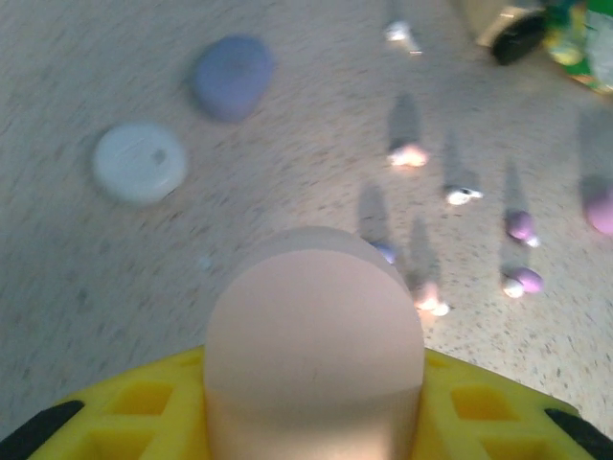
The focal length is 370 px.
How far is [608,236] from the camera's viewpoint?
30.6 cm

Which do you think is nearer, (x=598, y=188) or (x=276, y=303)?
(x=276, y=303)

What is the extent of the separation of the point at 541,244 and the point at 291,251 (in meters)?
0.285

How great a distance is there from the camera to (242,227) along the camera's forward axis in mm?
227

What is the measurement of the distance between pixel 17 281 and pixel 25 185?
0.175 ft

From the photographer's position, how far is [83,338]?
0.187 m

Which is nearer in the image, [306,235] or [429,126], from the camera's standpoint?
[306,235]

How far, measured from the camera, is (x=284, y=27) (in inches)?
11.31

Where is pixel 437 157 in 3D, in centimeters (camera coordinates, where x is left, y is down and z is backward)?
(-10.0, -5.5, -28.5)

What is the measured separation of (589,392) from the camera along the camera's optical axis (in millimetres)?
253

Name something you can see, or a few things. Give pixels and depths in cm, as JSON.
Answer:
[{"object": "pink case", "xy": [315, 346], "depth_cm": 6.5}]

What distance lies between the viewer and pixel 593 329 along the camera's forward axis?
0.271 metres

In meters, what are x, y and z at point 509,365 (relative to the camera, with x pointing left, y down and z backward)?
(-0.134, 0.090, -0.244)

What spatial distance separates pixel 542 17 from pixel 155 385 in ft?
1.272

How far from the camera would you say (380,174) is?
0.874 feet

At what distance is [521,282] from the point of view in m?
0.255

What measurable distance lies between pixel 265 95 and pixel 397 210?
0.402 ft

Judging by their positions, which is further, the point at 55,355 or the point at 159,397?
the point at 55,355
